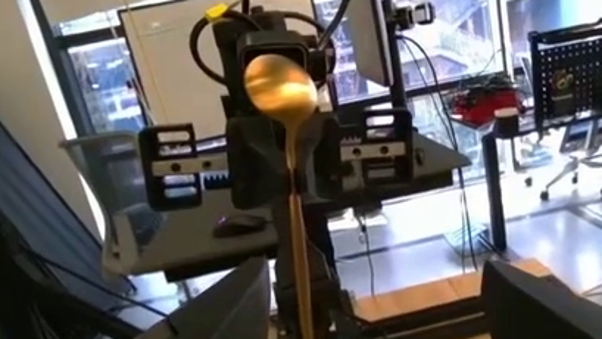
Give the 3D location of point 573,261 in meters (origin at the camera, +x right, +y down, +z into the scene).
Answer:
(1.439, 0.484, 2.369)

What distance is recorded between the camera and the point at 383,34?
1.083 m

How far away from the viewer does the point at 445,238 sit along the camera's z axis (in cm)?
298.2

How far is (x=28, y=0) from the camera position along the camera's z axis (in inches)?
128.32

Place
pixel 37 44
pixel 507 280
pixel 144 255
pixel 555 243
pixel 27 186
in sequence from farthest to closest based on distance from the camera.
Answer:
pixel 37 44, pixel 27 186, pixel 555 243, pixel 144 255, pixel 507 280

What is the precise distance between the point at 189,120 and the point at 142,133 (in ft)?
9.832

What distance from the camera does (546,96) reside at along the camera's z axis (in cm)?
207.3

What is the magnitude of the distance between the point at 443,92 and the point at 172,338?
322.3 cm

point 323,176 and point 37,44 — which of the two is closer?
point 323,176

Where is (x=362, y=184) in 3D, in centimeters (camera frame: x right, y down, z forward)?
(4.7, 1.2, 35.8)

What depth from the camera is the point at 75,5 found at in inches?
131.90

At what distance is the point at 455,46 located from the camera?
348.7 centimetres

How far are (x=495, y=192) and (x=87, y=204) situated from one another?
2622mm

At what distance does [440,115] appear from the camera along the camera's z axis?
2.990 m

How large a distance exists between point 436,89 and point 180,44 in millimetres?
1685

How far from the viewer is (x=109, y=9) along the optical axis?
3.345m

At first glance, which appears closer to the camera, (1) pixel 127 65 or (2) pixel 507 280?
(2) pixel 507 280

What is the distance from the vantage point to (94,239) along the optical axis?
3.338 meters

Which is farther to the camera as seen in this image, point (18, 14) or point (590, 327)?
point (18, 14)

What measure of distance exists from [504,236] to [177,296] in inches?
75.00

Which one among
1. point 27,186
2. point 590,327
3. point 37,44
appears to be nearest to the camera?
point 590,327

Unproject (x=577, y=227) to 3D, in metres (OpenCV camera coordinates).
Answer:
(1.679, 0.350, 2.728)

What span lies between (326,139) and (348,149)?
0.025 meters
